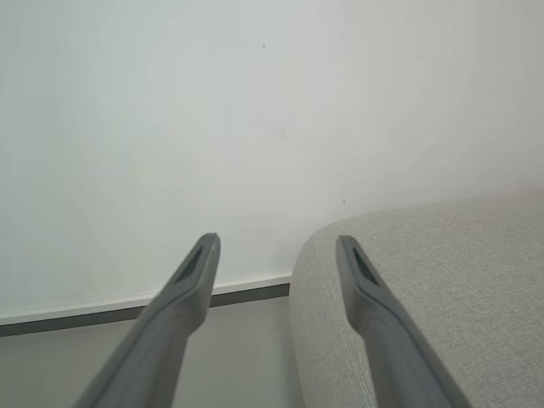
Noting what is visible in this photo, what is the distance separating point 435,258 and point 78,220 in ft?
2.292

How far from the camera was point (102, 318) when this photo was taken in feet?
2.512

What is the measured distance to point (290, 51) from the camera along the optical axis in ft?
1.846

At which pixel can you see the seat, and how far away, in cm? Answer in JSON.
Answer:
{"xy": [502, 274], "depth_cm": 26.9}

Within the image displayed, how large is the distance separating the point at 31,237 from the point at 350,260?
0.805 metres

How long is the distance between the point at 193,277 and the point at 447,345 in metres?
0.234

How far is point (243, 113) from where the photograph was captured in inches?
23.58

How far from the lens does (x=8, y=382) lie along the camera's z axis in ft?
2.080

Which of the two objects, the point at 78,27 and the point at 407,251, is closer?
the point at 407,251

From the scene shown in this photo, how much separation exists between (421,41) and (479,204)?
358 mm

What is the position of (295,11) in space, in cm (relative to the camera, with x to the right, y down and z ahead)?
(3.9, -33.9, 53.7)

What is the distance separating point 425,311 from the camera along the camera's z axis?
0.257 metres

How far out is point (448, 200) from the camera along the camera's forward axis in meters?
0.716

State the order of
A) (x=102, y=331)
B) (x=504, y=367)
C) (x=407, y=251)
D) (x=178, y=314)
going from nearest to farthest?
(x=178, y=314) → (x=504, y=367) → (x=407, y=251) → (x=102, y=331)

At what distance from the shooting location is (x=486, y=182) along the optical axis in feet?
2.315

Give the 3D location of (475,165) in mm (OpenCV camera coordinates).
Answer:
(478, -92, 685)

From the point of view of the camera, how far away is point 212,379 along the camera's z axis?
0.597 meters

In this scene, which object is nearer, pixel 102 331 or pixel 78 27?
pixel 78 27
